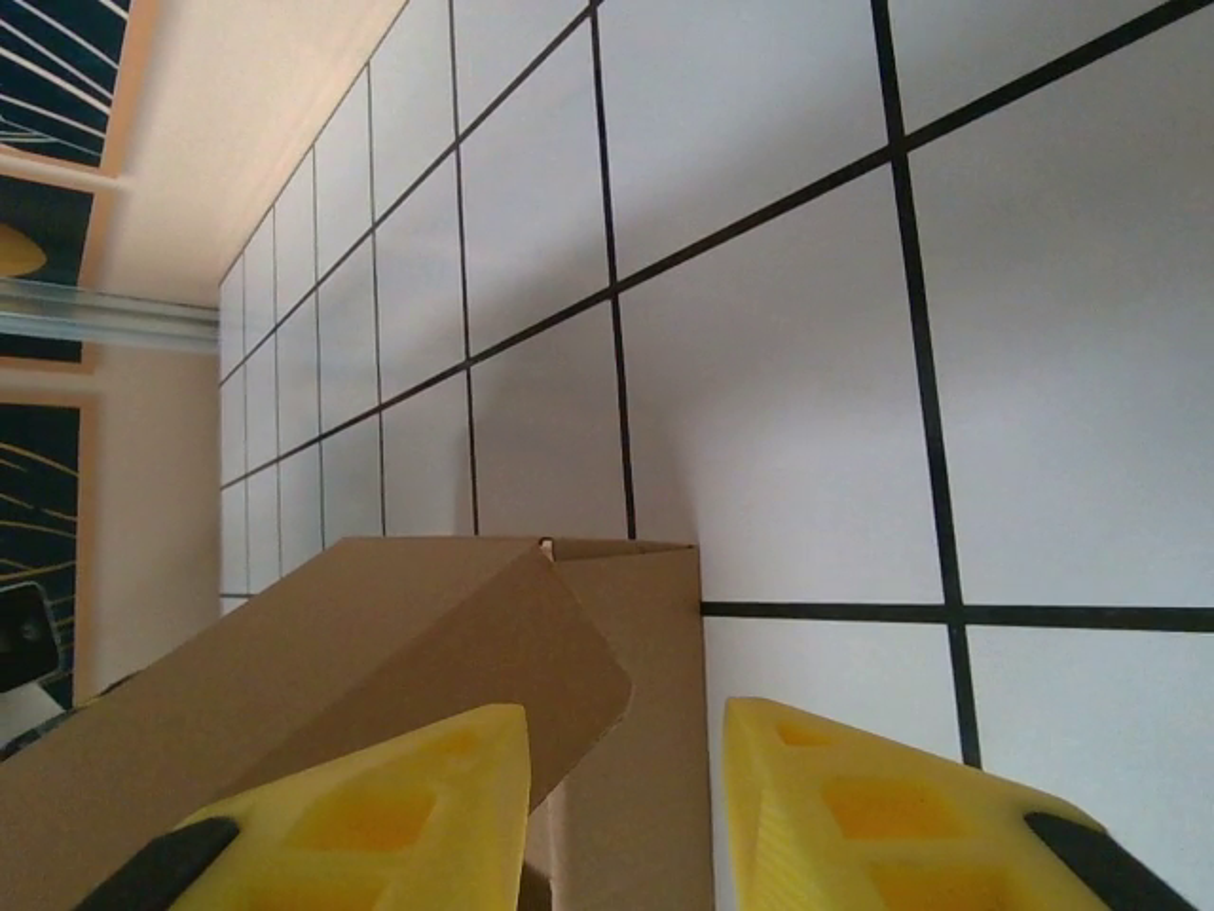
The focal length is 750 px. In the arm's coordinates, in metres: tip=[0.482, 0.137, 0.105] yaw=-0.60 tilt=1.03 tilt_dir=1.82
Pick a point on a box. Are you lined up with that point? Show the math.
Box: at (636, 648)
Where the gripper would land if it went straight down: (975, 668)
Offset right in the image ≈ -0.080 m
Offset up in the image ≈ 0.001 m
Image right, in the arm's axes = (cos(yaw), sin(yaw)) = (cos(-0.60), sin(-0.60)) = (0.825, -0.565)
Image up, in the arm's axes = (-sin(yaw), cos(yaw)) = (0.565, 0.825)
Move = offset right * image right + offset up * image up = -0.080 * (0.825, -0.565) + 0.001 * (0.565, 0.825) = (-0.065, 0.046) m
Target = tip + move = (0.482, 0.137) + (-0.065, 0.046) = (0.417, 0.183) m
Distance to move = sqrt((-0.065)^2 + 0.046^2) = 0.080 m
Lined up (within 0.02 m)? 0.080 >= 0.02, so no
